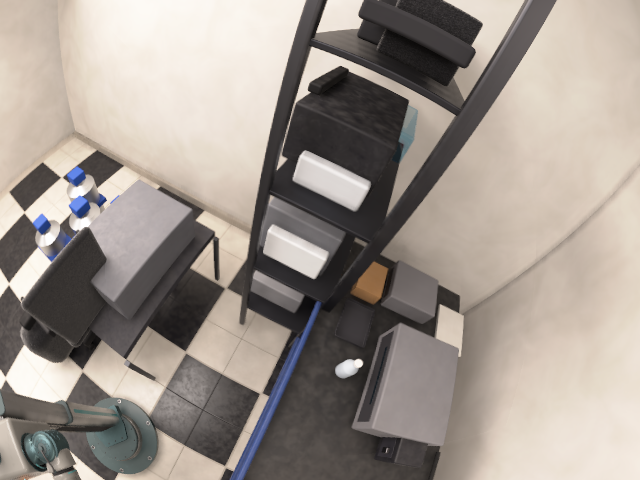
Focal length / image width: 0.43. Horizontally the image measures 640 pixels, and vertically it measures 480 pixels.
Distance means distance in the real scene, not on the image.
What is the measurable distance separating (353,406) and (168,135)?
2312mm

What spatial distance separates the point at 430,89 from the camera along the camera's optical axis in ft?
1.691

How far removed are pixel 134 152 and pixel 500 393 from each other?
12.070 ft

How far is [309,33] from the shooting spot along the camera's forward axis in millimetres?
487

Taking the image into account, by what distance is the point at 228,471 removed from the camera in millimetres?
1259

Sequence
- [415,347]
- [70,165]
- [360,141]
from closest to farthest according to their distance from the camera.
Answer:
1. [360,141]
2. [415,347]
3. [70,165]

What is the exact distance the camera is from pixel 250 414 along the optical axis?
155.0cm

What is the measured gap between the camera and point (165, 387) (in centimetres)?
146.4

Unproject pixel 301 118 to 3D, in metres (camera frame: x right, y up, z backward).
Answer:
(-0.057, 0.376, -0.793)

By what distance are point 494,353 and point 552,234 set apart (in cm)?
91.2

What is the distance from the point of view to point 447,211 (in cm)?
158.5

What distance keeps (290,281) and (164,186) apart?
1938 millimetres

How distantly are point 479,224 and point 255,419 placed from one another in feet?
6.404

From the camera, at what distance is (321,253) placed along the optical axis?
1.162 meters

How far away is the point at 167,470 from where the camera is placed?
112.2 cm

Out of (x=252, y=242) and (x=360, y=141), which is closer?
(x=360, y=141)

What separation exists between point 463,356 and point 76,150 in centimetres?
465.5

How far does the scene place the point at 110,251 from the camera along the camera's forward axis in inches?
42.13

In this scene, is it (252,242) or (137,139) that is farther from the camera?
(137,139)

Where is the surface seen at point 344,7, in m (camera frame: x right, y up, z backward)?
(0.116, 1.103, -0.973)

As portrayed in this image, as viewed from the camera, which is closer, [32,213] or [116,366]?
[116,366]

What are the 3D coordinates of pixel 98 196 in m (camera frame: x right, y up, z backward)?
(-1.802, 0.354, -1.709)

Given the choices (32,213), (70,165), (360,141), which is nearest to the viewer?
(360,141)
